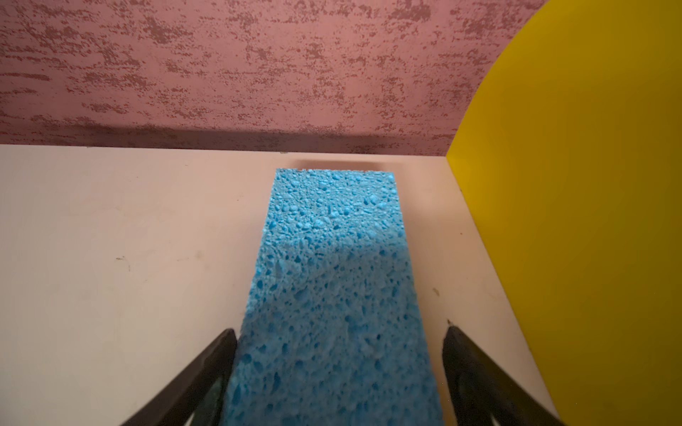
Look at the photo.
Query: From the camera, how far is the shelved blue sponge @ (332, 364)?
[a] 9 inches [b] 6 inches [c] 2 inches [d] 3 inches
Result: [d] 3 inches
